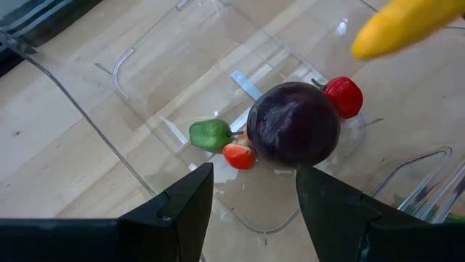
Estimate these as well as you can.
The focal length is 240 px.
[request] check: width of the small green pepper at [211, 135] < 5.7 cm? (yes/no)
[reply] Yes.
